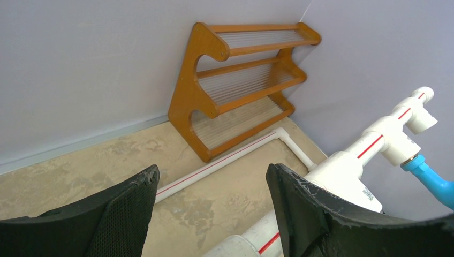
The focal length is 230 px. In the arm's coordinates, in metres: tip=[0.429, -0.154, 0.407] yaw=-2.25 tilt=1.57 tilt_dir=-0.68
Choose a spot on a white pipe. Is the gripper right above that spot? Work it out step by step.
White pipe: at (251, 237)
Spot straight below the gripper: below the picture
Offset right in the picture ≈ 0.033 m
Offset up in the picture ≈ -0.031 m, after correcting for the viewing angle (in raw pixels, the point is above the landing spot)
Picture right, in the arm's axes = (cos(yaw), sin(yaw)) = (cos(-2.25), sin(-2.25)) = (-0.628, -0.778)
Picture up, in the arm's axes = (-sin(yaw), cos(yaw)) = (0.778, -0.628)
Move = offset right · picture right + offset up · picture up = 0.033 · (-0.628, -0.778) + (-0.031) · (0.778, -0.628) = (-0.045, -0.006) m
Goal = tip + move = (0.429, -0.154) + (-0.045, -0.006) = (0.384, -0.160) m
Length of the move = √((-0.045)² + (-0.006)²) = 0.045 m
Lined up (within 0.02 m)? 0.045 ≥ 0.02, so no
